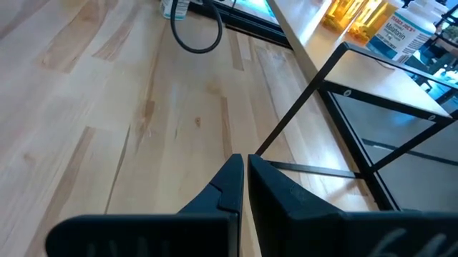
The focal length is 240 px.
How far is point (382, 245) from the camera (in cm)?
3.7
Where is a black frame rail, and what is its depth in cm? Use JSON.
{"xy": [326, 88], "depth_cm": 21.6}
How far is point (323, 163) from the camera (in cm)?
36.2
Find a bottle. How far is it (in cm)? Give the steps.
Pixel: (408, 28)
Edges: (390, 17), (420, 47)
Span in pixels = √((420 − 390)² + (47 − 17)²) = 42 px
True span ≈ 5.3 cm
Depth = focal length × true span / span in pixels = 240 × 5.3 / 42 = 30.3 cm
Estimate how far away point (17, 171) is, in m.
0.204
